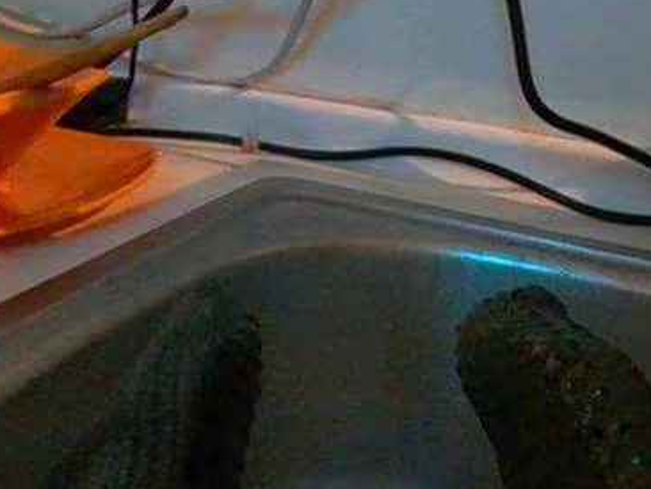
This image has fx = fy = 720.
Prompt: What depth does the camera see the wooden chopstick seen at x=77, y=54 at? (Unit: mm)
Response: 250 mm

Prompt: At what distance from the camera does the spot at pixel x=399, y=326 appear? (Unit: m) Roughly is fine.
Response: 0.34 m

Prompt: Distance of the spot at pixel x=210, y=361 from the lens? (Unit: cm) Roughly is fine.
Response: 8 cm

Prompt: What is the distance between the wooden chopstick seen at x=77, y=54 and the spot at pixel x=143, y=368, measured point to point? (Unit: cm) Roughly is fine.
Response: 20 cm

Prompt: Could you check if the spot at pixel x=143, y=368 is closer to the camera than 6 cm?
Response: no

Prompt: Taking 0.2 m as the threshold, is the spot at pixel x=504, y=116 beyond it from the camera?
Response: yes

